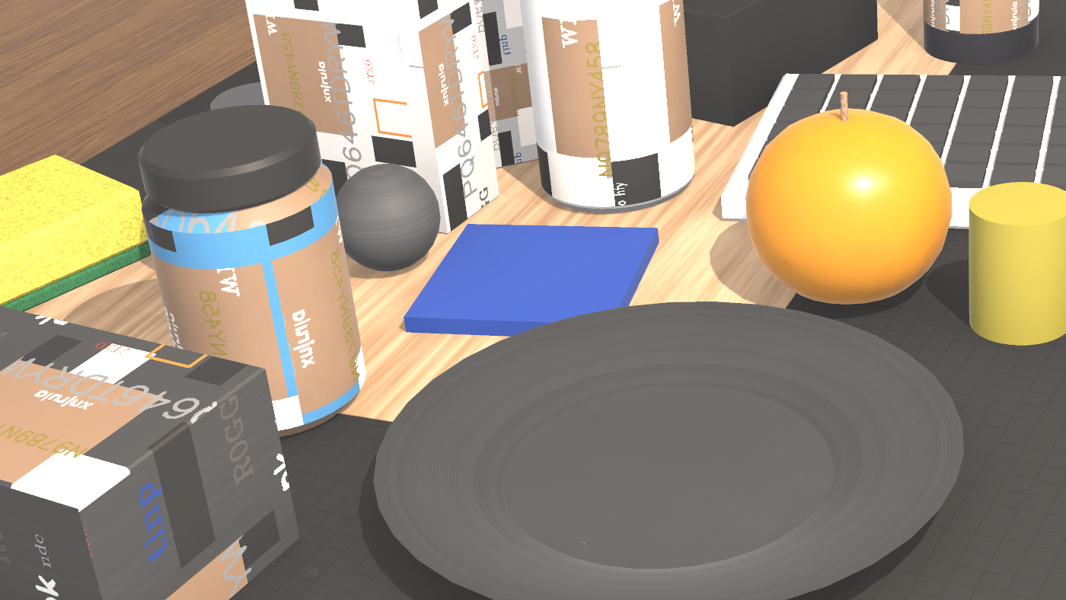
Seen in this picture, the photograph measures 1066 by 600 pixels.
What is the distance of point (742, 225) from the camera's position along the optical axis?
74.8 cm

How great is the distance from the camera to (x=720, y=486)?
577 millimetres

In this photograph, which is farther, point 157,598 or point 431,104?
point 431,104

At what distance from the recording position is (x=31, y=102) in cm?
305.9

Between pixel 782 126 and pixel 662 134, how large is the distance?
0.062 metres

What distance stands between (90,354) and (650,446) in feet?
0.589

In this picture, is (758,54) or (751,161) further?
(758,54)

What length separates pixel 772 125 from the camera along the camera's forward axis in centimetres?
80.0

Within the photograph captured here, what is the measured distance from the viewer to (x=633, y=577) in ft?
1.746

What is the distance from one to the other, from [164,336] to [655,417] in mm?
210

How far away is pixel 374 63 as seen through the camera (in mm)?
750

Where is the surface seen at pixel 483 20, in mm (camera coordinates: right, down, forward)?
(-21, -119, 795)

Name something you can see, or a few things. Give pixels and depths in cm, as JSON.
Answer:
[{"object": "cylinder", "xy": [1018, 263], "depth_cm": 62.7}, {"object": "jar", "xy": [255, 254], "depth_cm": 60.3}]

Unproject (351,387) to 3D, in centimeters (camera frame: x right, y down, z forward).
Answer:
(-6.3, 3.1, 64.5)

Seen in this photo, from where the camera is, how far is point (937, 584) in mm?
529

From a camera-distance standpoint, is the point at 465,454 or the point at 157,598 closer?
the point at 157,598

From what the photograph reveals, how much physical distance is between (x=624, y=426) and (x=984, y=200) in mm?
148

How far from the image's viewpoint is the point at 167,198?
60.2 cm
